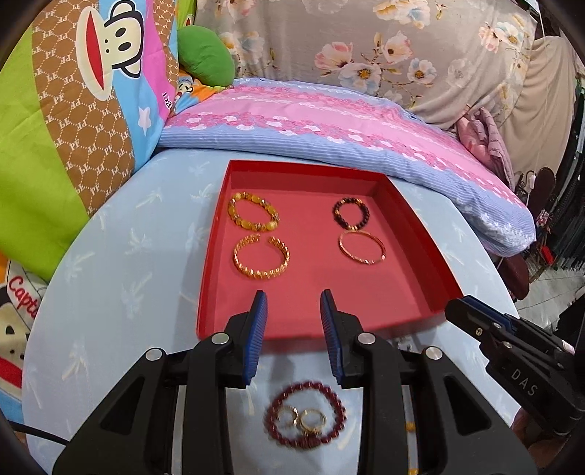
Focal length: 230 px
<question>Tell me how far into the scene the surface at [424, 269] sits, measured from the camera.
A. 0.364 m B. 0.238 m</question>
<answer>B</answer>
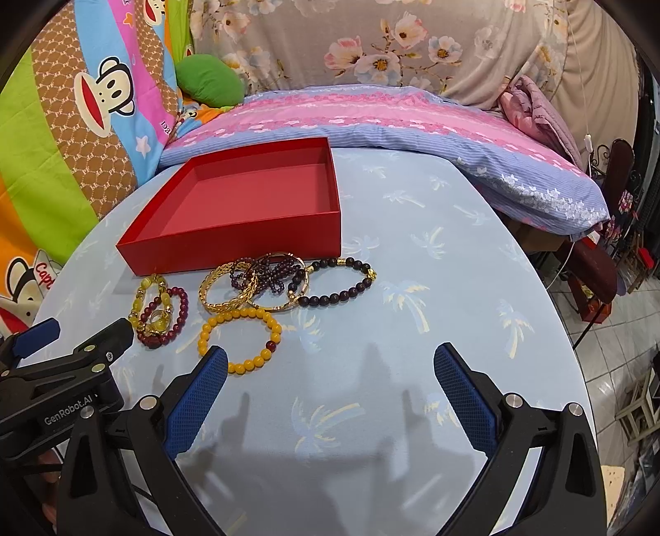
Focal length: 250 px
<question>Tell me how far into the scene the surface at [378, 156] sits, measured from the camera.
A. 0.252 m B. 0.422 m C. 0.709 m</question>
<answer>B</answer>
